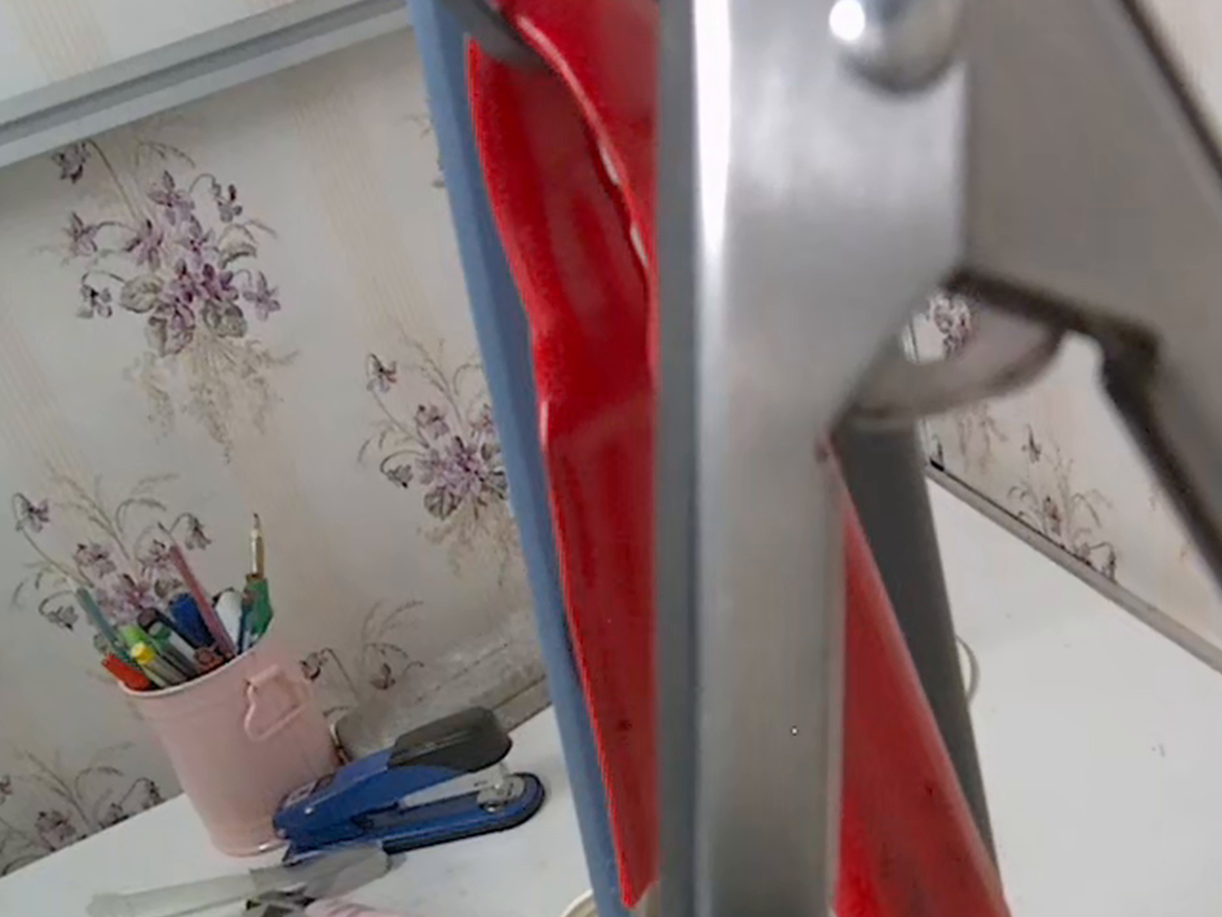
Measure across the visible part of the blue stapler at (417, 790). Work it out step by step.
Real span ~ 12.9 cm
Edge pixels: (281, 833), (500, 765)
Span in pixels = sqrt((500 - 281)**2 + (833 - 765)**2) = 229 px
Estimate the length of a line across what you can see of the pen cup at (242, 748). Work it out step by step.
Real span ~ 8.5 cm
Edge pixels: (182, 784), (315, 705)
Span in pixels = sqrt((315 - 182)**2 + (784 - 705)**2) = 155 px
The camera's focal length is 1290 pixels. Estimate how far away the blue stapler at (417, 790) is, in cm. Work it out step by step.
Depth = focal length * real span / span in pixels = 1290 * 12.9 / 229 = 72.7 cm
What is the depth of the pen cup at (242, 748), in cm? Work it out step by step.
Depth = focal length * real span / span in pixels = 1290 * 8.5 / 155 = 70.7 cm
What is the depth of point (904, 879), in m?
0.156
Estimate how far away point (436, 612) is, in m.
0.937
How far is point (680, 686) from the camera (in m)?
0.073
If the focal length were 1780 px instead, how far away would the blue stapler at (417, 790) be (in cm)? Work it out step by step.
Depth = focal length * real span / span in pixels = 1780 * 12.9 / 229 = 100.3 cm
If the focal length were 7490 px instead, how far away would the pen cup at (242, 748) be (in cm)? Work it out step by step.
Depth = focal length * real span / span in pixels = 7490 * 8.5 / 155 = 410.7 cm
